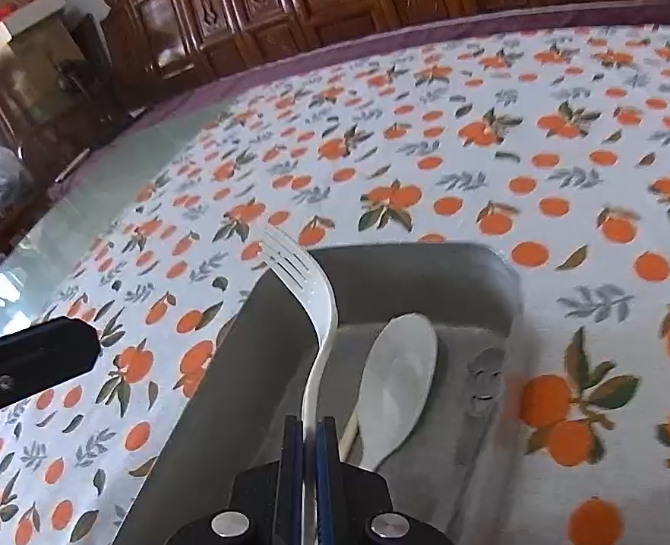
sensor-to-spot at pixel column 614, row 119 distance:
12.2 inches
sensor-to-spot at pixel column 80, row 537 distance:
8.3 inches
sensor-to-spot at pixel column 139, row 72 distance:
67.6 inches
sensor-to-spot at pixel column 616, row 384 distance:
6.7 inches
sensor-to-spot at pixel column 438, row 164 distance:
13.6 inches
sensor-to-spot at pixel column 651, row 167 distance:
10.1 inches
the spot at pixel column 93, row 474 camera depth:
9.6 inches
